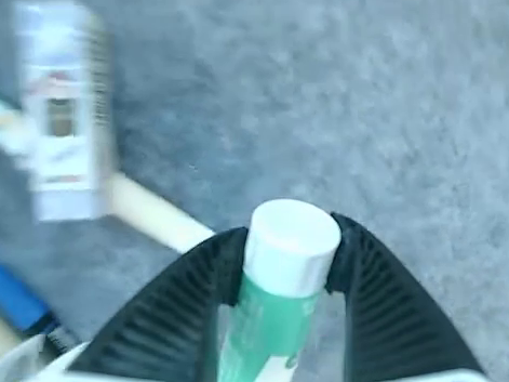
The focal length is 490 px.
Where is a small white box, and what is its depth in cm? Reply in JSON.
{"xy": [64, 63], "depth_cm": 13.4}
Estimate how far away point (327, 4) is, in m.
0.138
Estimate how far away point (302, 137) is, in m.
0.151
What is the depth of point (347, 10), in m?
0.138
